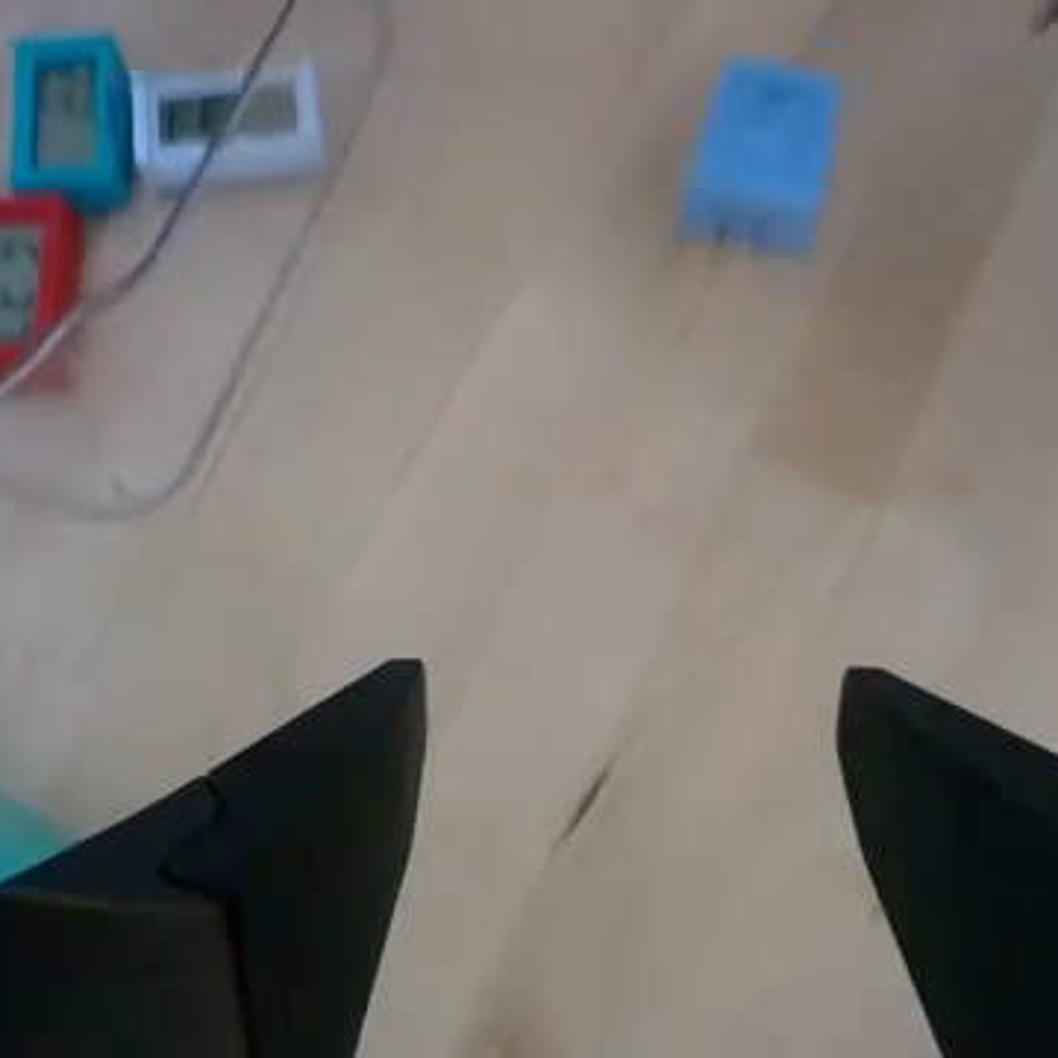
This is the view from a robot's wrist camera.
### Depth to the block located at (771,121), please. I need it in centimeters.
32.3 cm

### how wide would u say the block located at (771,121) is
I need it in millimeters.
44 mm

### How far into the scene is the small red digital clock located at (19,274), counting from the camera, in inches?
12.2 in

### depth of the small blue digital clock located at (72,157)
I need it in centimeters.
32.3 cm

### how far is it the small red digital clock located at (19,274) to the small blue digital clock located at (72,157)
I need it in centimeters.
4.7 cm

